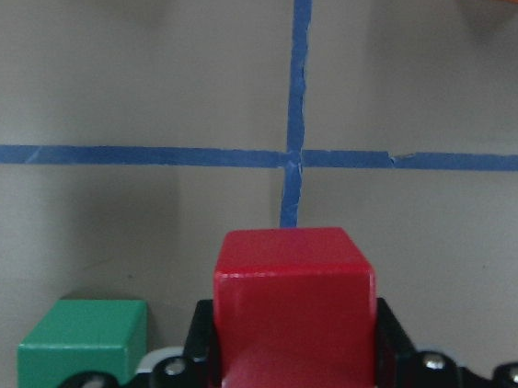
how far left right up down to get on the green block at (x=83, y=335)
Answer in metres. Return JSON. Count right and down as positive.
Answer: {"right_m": -0.09, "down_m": 0.02}
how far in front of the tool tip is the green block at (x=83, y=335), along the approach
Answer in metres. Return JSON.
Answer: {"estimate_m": 0.04}
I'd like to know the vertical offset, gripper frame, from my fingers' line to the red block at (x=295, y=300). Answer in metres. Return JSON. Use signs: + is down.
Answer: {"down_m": -0.02}
